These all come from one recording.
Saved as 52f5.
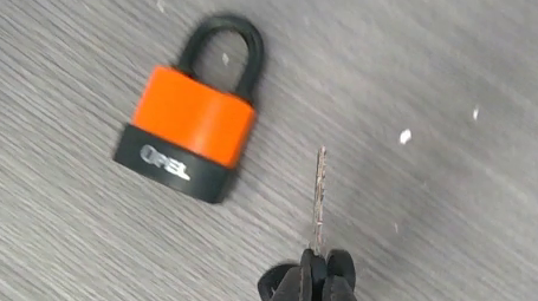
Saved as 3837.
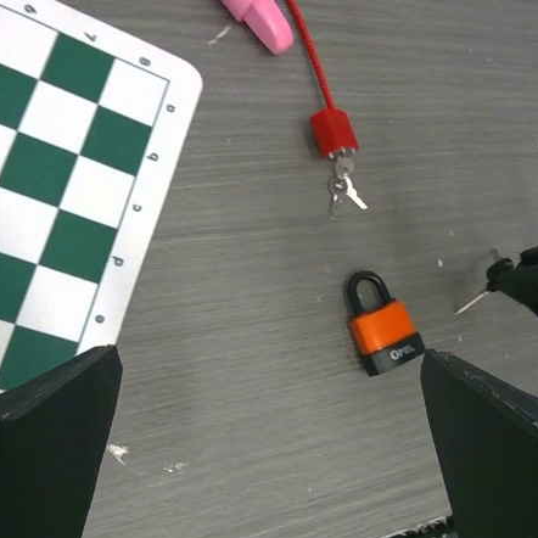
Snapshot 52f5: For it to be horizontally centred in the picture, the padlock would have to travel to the right.
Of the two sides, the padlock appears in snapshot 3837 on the right.
